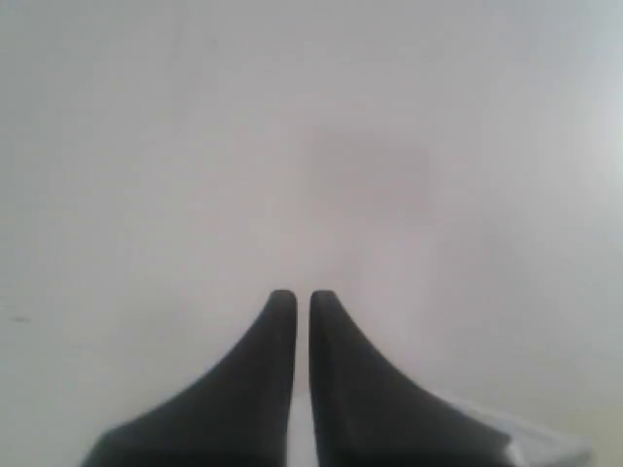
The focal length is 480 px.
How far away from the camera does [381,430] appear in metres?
0.058

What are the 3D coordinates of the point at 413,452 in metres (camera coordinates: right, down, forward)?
(0.011, 0.026, 0.052)

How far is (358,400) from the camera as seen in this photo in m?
0.068

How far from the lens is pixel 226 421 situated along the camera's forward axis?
0.060 m

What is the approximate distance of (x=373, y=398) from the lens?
6.9cm

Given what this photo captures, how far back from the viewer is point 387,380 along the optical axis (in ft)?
0.247

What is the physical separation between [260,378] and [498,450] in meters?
0.036

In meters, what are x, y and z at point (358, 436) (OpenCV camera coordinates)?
(0.006, 0.026, 0.056)

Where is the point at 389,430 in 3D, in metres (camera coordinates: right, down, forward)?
(0.010, 0.026, 0.058)

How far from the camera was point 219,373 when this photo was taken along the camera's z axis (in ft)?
0.256

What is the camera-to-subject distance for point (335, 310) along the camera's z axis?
108mm

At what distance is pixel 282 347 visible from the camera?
3.38 inches

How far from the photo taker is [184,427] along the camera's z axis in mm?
57
